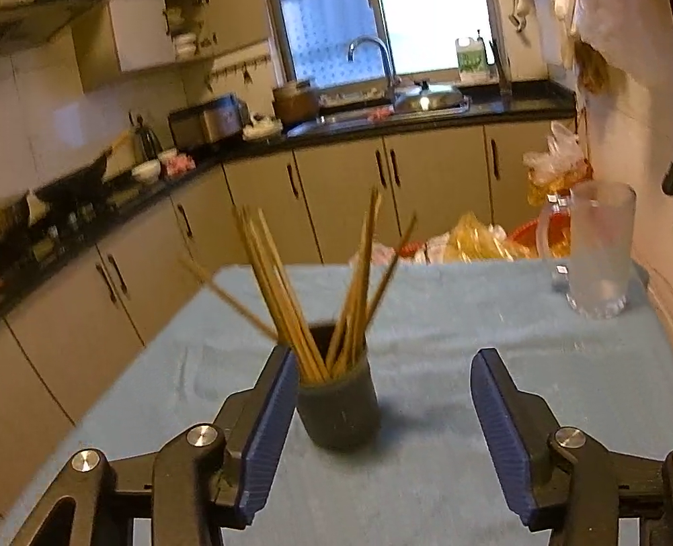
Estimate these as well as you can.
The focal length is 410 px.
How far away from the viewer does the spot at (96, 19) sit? 1289 mm.
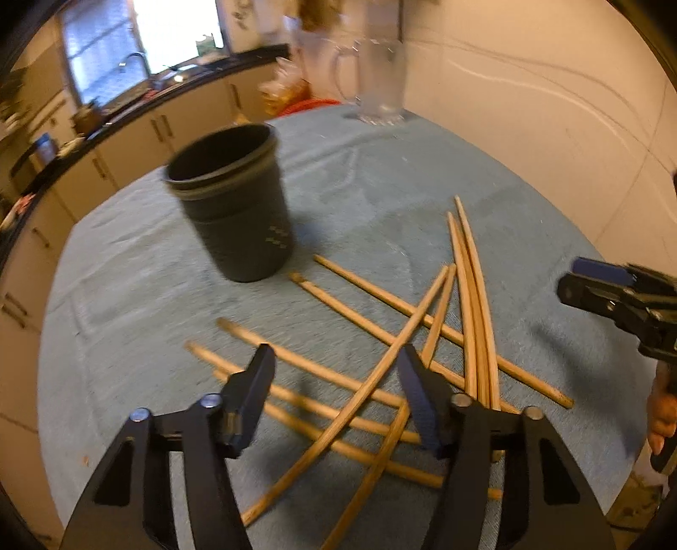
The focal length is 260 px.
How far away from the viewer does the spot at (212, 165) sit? 167 mm.
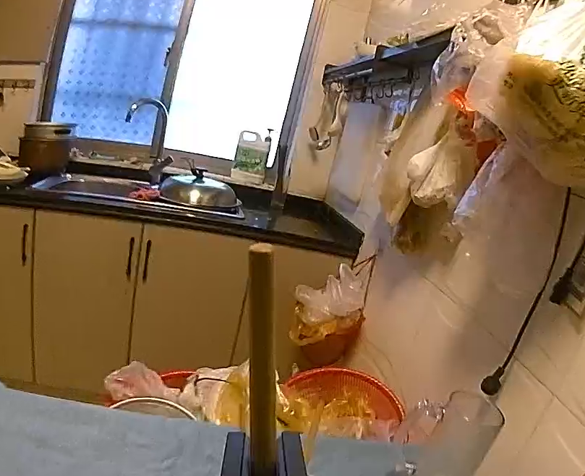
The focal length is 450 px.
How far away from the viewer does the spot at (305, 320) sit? 1285 mm.
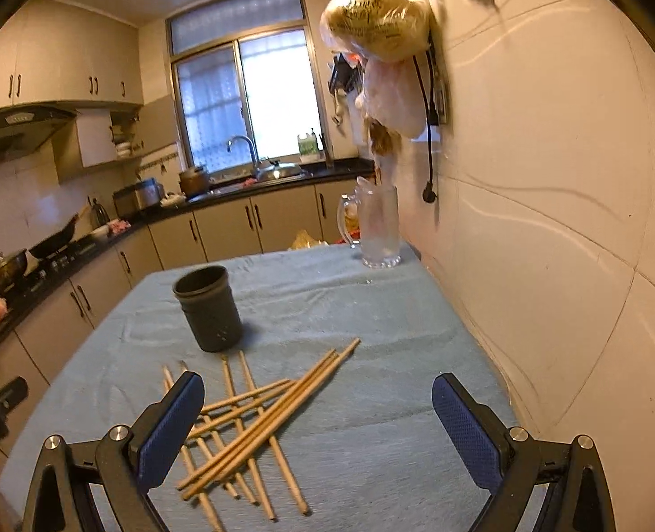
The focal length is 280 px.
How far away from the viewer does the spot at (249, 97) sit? 1793 mm.
